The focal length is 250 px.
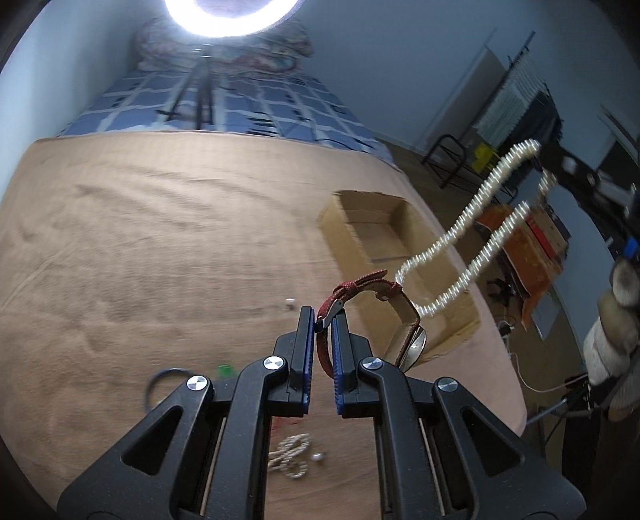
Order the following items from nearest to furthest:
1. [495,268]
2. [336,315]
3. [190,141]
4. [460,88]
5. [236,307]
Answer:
[336,315], [236,307], [190,141], [495,268], [460,88]

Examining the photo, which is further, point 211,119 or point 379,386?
point 211,119

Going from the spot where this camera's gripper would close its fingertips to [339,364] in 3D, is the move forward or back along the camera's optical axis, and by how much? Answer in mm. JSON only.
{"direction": "back", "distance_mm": 51}

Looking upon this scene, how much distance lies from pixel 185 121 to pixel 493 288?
5.237ft

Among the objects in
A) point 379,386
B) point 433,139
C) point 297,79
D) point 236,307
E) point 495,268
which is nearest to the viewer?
point 379,386

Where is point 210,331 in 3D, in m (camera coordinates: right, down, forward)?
(-0.112, 0.079, 0.226)

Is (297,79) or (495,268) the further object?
(495,268)

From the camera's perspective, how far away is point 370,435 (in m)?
0.217

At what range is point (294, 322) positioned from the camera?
0.272m

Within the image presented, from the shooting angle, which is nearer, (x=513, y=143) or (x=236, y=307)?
(x=236, y=307)

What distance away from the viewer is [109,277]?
202 millimetres

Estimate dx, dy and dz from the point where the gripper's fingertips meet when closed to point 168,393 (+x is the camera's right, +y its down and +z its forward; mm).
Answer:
(-140, 95, 39)

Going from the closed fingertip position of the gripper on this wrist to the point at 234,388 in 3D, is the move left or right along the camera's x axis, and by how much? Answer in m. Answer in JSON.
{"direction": "left", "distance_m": 0.028}

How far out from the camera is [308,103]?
32.85 inches

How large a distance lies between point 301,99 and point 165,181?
28.67 inches

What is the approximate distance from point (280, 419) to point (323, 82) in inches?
68.24

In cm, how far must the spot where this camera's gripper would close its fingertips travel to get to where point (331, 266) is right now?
21.6

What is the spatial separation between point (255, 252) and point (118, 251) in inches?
7.12

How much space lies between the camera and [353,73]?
1345 millimetres

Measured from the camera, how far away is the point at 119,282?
0.674 ft

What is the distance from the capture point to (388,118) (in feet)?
5.744

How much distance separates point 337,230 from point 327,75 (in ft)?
4.942

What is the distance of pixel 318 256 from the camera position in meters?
0.347

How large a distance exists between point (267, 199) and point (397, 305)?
294 millimetres

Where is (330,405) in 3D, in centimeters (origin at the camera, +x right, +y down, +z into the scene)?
(1.0, 16.0, 22.6)

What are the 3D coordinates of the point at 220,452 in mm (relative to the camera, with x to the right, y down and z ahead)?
(-23, 47, 40)

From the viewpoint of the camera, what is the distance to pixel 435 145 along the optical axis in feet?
5.811
